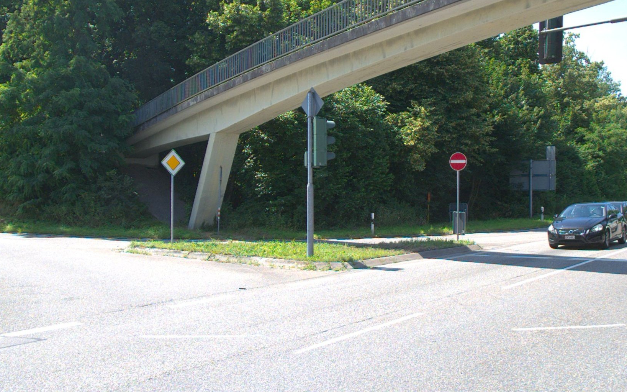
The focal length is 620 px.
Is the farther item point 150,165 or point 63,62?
point 150,165

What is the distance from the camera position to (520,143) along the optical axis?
42.6 m

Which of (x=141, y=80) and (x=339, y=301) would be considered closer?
(x=339, y=301)

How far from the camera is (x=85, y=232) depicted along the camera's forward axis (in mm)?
27745

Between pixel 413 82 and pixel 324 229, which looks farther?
pixel 413 82

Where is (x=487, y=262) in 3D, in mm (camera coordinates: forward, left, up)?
(15651, -4417, -1614)

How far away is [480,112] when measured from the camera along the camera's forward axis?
143 feet

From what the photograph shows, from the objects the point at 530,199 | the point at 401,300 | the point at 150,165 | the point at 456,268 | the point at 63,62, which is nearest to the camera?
the point at 401,300

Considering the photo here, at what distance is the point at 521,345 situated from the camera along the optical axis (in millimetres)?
6590

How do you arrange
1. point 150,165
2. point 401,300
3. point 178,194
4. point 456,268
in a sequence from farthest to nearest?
1. point 150,165
2. point 178,194
3. point 456,268
4. point 401,300

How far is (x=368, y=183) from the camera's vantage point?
105ft

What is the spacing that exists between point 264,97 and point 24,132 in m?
13.3

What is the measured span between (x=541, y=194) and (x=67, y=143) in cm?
3546

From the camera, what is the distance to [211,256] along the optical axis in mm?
17136

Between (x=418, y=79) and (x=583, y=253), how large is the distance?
20.2 metres

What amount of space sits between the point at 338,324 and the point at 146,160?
31.8 metres

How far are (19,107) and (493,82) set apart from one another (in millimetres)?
29672

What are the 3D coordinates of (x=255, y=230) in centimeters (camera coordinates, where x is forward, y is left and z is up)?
(2790, 262, -148)

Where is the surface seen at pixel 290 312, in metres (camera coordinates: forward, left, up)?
(8.94, 0.33, -1.61)

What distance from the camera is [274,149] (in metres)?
31.3

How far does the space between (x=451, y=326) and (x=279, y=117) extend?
73.2 feet

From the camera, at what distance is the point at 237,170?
3475 centimetres

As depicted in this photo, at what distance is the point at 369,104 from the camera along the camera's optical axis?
30.8 m
